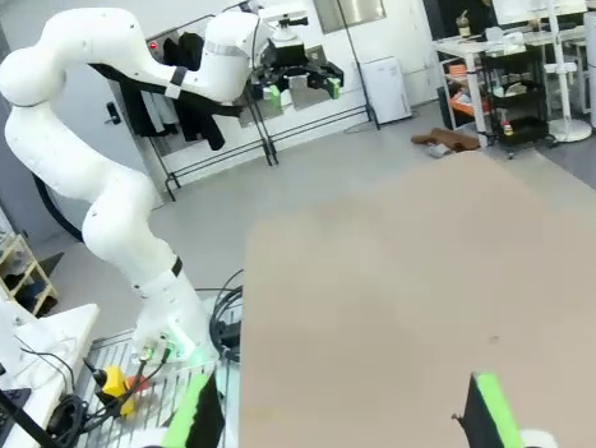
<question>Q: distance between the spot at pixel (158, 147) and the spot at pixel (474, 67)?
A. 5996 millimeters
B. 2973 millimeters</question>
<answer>B</answer>
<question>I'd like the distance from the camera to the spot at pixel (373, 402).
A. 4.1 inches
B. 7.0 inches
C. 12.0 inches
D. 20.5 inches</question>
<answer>D</answer>
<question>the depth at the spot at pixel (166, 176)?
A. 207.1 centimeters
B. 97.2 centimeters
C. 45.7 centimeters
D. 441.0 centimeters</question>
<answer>D</answer>
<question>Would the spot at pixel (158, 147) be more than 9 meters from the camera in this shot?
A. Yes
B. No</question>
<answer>B</answer>
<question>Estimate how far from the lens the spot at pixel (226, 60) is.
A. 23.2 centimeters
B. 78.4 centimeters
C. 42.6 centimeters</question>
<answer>B</answer>
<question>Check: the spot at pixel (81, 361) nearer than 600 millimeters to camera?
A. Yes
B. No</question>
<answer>B</answer>
